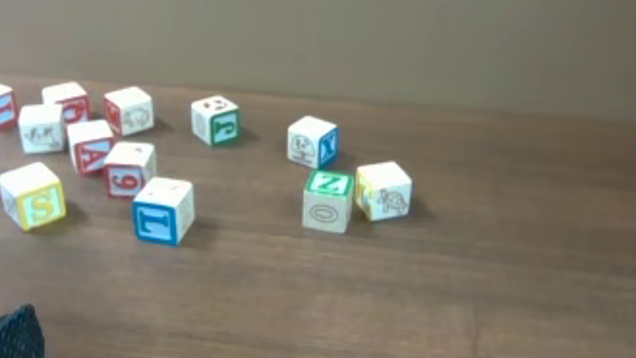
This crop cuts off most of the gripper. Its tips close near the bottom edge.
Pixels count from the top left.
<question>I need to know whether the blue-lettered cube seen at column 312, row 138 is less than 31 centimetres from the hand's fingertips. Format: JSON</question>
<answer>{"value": false}</answer>
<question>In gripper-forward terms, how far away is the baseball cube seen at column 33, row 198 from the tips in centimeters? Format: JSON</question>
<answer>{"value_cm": 28.0}</answer>
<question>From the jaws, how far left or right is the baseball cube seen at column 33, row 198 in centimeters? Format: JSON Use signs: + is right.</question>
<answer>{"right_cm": -21.0}</answer>
